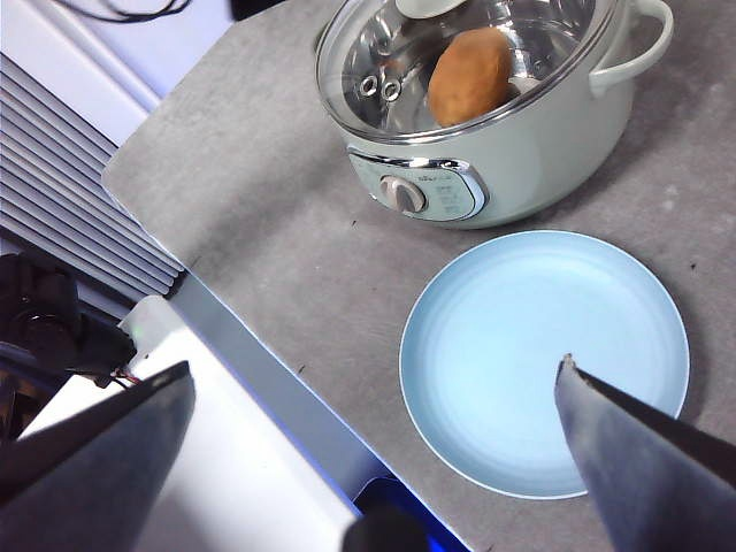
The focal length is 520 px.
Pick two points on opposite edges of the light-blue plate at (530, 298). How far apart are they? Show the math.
True size ≈ 19.8 cm
Edges: (432, 448), (646, 270)
Size in pixels = √((646 − 432)² + (448 − 270)²) = 278 px
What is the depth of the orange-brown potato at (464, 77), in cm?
43.2
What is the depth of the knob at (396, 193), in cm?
43.1
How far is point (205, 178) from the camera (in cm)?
68.5
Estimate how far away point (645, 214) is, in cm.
41.0
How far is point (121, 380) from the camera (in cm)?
56.5
